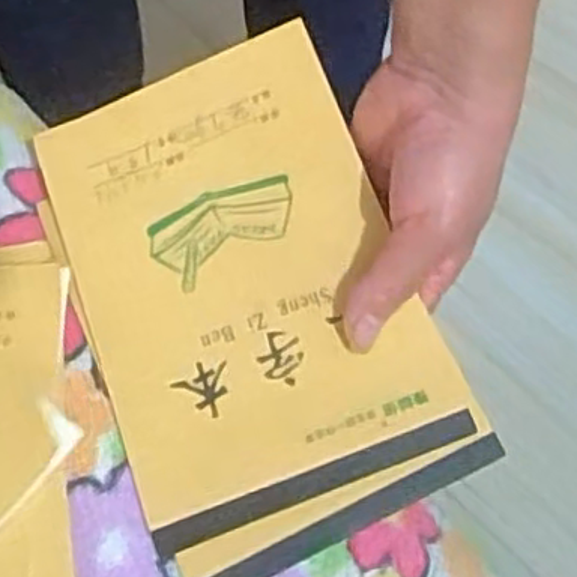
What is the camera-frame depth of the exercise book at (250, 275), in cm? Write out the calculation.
Edge pixels: (157, 83), (322, 495)
Physical size parallel to the image plane: about 18.0 cm
Size in pixels = sqrt((322 - 157)^2 + (495 - 83)^2) = 444 px
Focal length: about 940 px
Depth = focal length * physical size / size in pixels = 940 * 18.0 / 444 = 38.1 cm
